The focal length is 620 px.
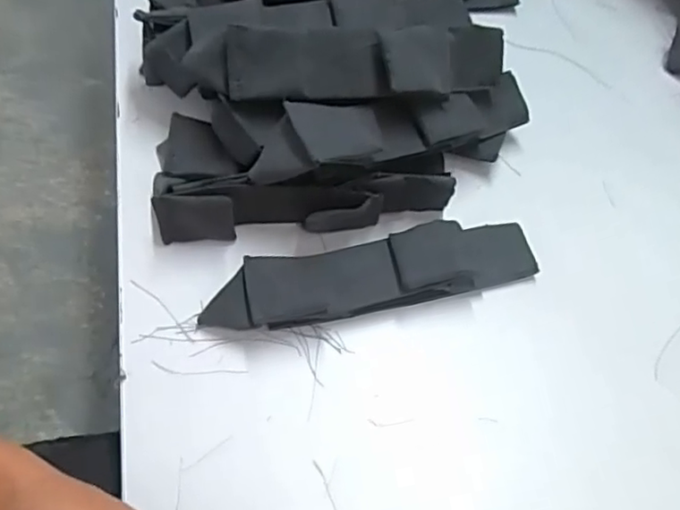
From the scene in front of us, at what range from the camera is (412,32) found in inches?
16.25

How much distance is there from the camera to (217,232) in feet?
1.395

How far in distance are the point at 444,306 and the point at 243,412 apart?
14.9 centimetres

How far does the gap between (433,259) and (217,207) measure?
5.69 inches

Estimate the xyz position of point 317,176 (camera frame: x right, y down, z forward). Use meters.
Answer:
(-0.014, -0.049, 0.387)

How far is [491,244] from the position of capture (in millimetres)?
434

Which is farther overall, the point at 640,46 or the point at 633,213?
the point at 640,46

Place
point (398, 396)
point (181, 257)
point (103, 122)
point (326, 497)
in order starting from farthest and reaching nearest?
1. point (103, 122)
2. point (181, 257)
3. point (398, 396)
4. point (326, 497)

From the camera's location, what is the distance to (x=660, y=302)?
0.429 meters

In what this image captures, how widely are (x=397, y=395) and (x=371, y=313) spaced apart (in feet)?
0.186

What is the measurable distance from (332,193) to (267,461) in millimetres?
170

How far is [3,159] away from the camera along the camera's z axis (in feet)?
5.001

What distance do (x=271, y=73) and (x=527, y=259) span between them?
0.210 m

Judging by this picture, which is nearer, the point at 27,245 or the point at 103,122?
the point at 27,245

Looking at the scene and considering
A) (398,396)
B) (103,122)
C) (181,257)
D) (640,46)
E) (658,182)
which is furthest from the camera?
(103,122)

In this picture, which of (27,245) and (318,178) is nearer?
(318,178)

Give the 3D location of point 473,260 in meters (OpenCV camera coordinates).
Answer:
(0.089, 0.004, 0.413)

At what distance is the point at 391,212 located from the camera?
444mm

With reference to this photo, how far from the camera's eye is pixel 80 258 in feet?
4.439

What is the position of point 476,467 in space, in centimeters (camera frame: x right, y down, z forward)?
(8.7, 13.5, 39.5)

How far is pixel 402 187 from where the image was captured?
1.360 feet

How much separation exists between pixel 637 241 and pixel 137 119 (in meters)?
0.388

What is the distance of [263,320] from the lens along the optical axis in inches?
14.69
